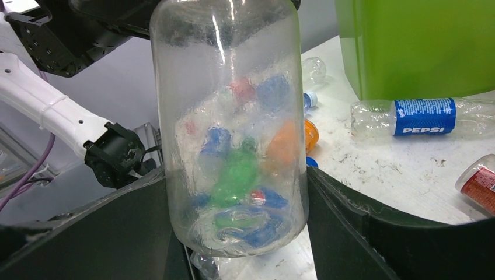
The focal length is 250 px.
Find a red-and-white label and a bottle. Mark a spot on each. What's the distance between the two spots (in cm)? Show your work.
Red-and-white label: pixel (478, 189), depth ≈ 27.3 cm
Bottle: pixel (459, 116), depth ≈ 36.5 cm
Difference in the image plane ≈ 10.5 cm
Depth difference = 36.5 - 27.3 = 9.2 cm
Total distance = √(difference in the image plane² + depth difference²) = √(10.5² + 9.2²) = 14.0 cm
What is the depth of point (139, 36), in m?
0.165
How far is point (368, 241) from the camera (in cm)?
7.2
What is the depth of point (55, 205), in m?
0.577
